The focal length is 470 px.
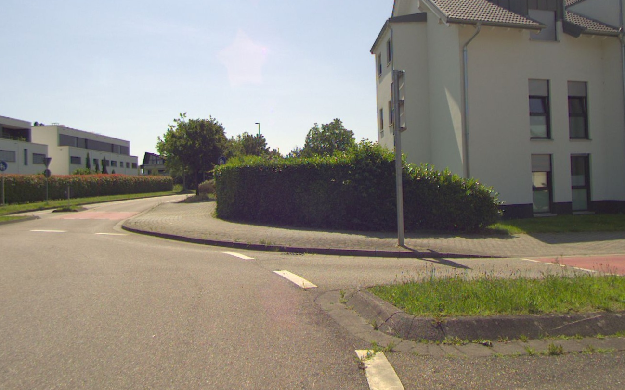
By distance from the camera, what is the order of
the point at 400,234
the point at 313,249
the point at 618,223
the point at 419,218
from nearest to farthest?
the point at 313,249, the point at 400,234, the point at 419,218, the point at 618,223

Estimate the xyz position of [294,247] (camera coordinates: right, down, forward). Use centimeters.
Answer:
(-41, 115, 1085)

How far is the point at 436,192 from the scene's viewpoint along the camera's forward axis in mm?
13733

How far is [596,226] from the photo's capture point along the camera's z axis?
47.3 ft

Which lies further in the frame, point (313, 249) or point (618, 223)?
point (618, 223)

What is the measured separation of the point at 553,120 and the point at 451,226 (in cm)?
839

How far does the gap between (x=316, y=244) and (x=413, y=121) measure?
488 inches

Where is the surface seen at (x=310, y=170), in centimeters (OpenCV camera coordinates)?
(-8, -73, 1461)

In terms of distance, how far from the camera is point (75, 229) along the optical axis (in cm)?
1527

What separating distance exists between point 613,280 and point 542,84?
14.4m

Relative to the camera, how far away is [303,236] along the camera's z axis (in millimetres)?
11982

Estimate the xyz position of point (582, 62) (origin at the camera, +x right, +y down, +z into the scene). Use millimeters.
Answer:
(10801, -5149, 19638)

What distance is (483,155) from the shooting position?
1795 centimetres

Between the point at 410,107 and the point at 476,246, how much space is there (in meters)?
11.3

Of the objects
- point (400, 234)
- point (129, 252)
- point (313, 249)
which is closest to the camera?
point (129, 252)

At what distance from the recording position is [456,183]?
13.9 meters

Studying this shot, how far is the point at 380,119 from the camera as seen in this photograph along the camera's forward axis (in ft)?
80.4

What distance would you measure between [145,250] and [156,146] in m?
52.8

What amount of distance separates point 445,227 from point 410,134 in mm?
8622

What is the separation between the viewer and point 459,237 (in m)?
12.4

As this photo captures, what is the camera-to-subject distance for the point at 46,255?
9475mm

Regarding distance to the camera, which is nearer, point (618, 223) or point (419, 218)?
point (419, 218)

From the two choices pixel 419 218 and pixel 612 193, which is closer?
pixel 419 218
